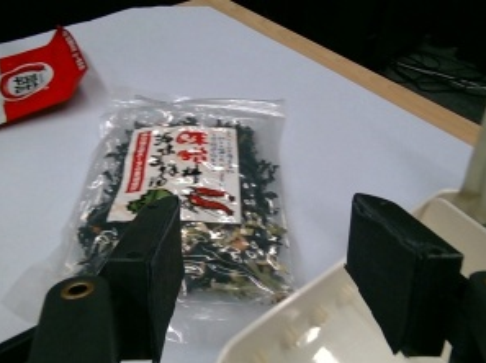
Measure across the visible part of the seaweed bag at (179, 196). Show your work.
Physical span ≈ 16.7 cm
Edges: (83, 191), (281, 203)
Apparent span = sqrt((281 - 83)^2 + (203 - 191)^2) = 198 px
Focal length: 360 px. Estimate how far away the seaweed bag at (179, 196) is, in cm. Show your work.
Depth = focal length * physical span / apparent span = 360 * 16.7 / 198 = 30.4 cm
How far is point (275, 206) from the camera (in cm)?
28.8
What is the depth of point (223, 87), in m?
0.432
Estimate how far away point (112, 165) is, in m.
0.316
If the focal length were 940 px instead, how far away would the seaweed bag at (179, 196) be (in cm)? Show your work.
Depth = focal length * physical span / apparent span = 940 * 16.7 / 198 = 79.3 cm
